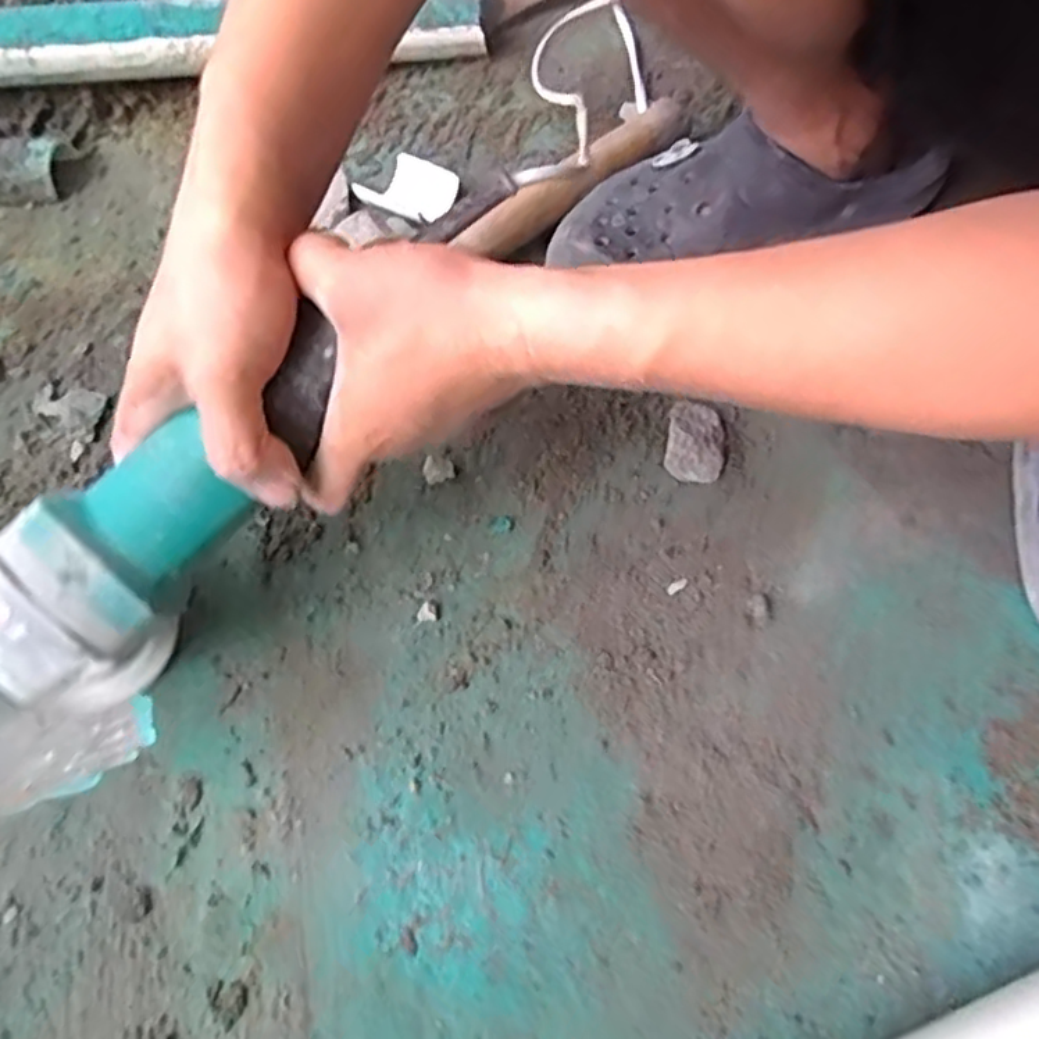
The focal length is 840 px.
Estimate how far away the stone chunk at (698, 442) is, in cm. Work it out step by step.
Edge pixels: (694, 402), (694, 484)
True size: about 4.6 cm
Size in the image = 484 - 402 = 82 px
Depth = focal length * true size / size in the image = 840 * 4.6 / 82 = 47.1 cm
